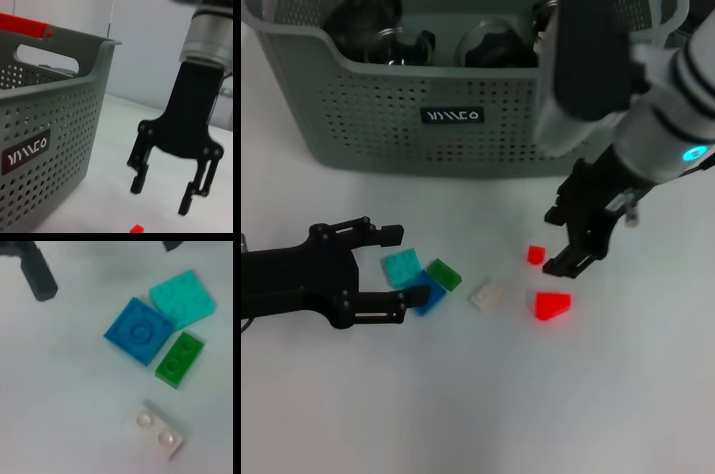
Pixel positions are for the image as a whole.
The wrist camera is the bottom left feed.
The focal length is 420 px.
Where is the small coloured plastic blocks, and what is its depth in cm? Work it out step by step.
Location: (156, 338)
Edge pixels: (119, 315), (160, 346)
Apparent size = sqrt((160 - 119)^2 + (346 - 315)^2) = 51 px
Real size ≈ 3.2 cm
Depth = focal length * real size / apparent size = 420 * 3.2 / 51 = 26.4 cm
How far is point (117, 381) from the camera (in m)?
0.25
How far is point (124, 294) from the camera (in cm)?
27.4
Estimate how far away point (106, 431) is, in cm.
24.4
